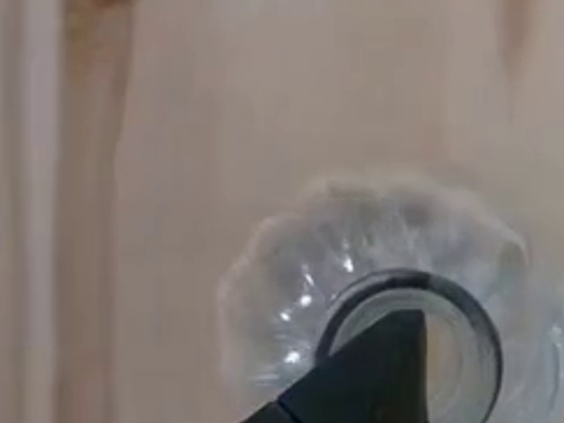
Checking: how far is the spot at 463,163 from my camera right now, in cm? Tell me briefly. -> The spot at 463,163 appears at a camera distance of 16.4 cm.
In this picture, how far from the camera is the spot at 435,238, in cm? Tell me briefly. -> Along the camera's viewing axis, the spot at 435,238 is 16.5 cm out.
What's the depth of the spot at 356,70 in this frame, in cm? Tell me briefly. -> The distance between the lens and the spot at 356,70 is 16.6 cm.
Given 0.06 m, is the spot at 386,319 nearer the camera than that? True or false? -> false
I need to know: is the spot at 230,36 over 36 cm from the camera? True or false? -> false
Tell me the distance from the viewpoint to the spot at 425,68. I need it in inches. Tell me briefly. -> From the lens, the spot at 425,68 is about 6.5 in away.
